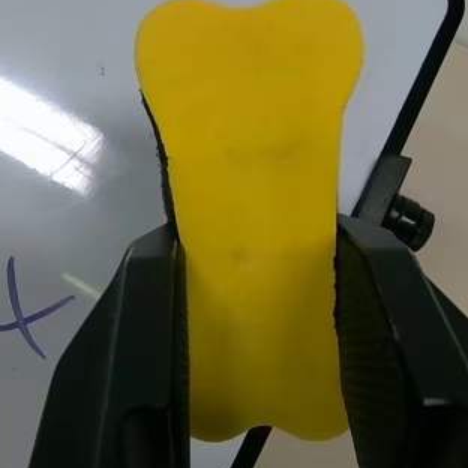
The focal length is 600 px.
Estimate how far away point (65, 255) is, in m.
0.158
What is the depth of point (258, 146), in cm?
9.1
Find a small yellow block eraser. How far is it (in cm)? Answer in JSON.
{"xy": [249, 86], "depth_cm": 9.2}
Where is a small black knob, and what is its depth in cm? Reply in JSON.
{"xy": [408, 221], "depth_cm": 15.4}
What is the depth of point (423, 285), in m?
0.075
